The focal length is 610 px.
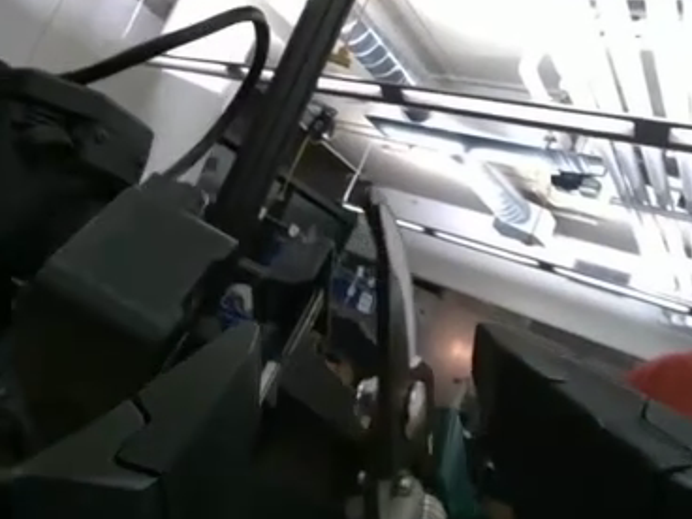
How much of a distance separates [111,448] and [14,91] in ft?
0.559

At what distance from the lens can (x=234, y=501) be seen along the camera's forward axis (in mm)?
87

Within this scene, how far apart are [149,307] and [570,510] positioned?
90 millimetres

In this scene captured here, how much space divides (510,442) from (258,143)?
0.477 m

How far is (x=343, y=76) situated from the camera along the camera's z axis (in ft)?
9.930

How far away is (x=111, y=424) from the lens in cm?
6.8

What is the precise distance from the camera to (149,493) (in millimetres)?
55

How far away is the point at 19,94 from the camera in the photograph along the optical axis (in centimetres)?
19.1

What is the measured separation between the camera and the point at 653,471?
0.198 ft

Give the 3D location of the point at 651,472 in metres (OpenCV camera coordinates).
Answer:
(0.030, 0.021, 0.061)

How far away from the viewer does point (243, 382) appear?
0.088 m

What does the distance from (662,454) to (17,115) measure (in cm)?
20.1

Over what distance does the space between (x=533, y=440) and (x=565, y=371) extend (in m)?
0.010

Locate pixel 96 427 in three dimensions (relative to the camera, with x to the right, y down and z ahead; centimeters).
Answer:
(-2.8, 1.9, 6.7)

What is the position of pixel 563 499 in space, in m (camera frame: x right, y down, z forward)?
(0.027, 0.030, 0.078)

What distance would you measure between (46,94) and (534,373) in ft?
0.589

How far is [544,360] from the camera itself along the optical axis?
88 mm

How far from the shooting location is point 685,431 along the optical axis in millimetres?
67
